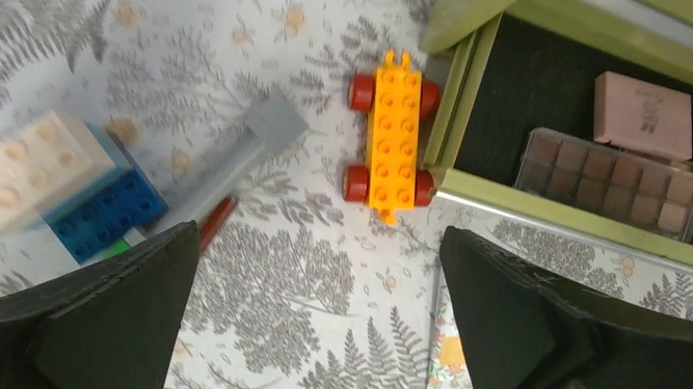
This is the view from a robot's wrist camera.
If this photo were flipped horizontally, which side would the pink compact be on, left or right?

Left

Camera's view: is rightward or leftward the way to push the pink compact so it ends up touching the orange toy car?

Leftward

